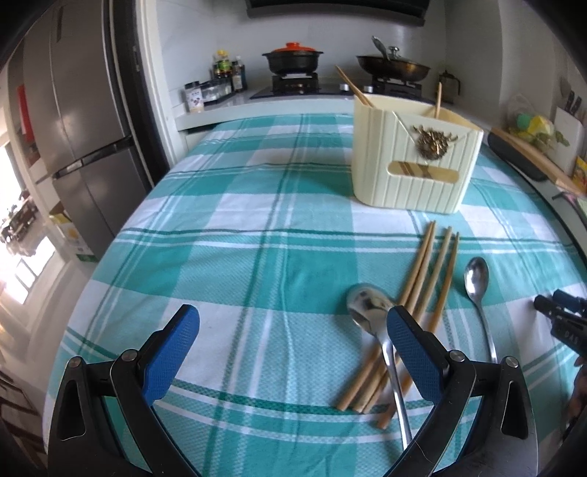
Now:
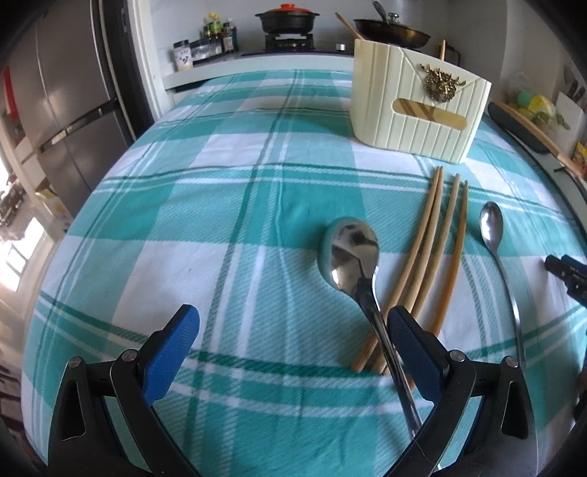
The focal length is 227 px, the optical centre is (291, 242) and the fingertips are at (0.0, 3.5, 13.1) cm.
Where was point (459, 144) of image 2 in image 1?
[453, 196]
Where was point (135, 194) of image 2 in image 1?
[157, 249]
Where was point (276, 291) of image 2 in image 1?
[280, 348]
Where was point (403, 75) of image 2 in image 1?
[396, 138]
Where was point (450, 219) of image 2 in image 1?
[436, 276]
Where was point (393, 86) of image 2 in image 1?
[388, 150]
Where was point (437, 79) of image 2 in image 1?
[430, 138]
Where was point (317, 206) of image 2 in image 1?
[317, 272]
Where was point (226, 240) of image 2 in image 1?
[240, 303]
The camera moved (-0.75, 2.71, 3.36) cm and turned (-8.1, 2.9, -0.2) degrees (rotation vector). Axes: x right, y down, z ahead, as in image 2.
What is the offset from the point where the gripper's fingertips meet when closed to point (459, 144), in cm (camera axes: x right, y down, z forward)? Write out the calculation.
In image 1: (453, 196)
Lens distortion: too large to triangulate
Depth ≈ 19.9 cm
Right of the camera ≈ 20.3 cm
Down from the camera ≈ -11.9 cm
From the fingertips = (right, down, depth) - fingertips = (20.3, -11.9, 19.9) - (0.0, 3.5, 13.1) = (20.3, -15.4, 6.8) cm
Is that point where the fingertips would close? no
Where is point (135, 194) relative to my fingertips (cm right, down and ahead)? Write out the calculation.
In image 1: (157, 249)
Lens distortion: too large to triangulate
Depth ≈ 19.9 cm
Right of the camera ≈ -16.8 cm
Down from the camera ≈ -5.3 cm
From the fingertips = (right, down, depth) - fingertips = (-16.8, -5.3, 19.9) - (0.0, 3.5, 13.1) = (-16.8, -8.8, 6.8) cm
Is that point where the fingertips would close? no
